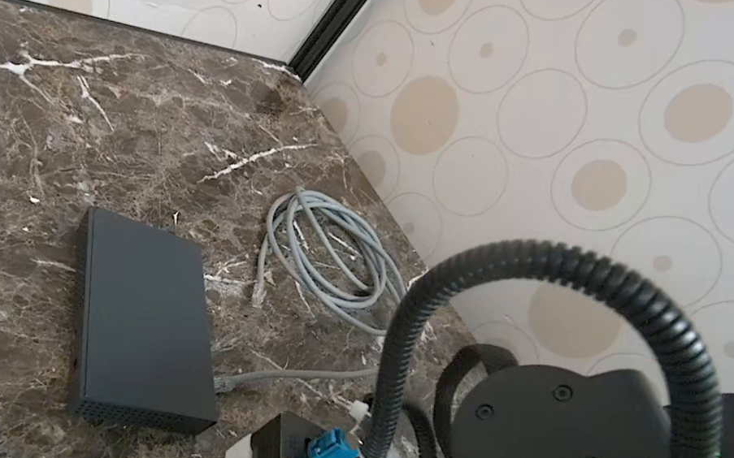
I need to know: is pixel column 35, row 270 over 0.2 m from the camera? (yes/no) yes
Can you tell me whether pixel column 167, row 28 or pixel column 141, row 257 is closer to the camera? Pixel column 141, row 257, it seems.
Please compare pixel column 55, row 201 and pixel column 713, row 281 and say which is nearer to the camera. It looks like pixel column 55, row 201 is nearer.
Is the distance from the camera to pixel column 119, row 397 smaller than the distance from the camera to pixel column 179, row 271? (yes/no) yes
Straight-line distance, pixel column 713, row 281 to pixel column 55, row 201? Roughly 0.711 m in a straight line.
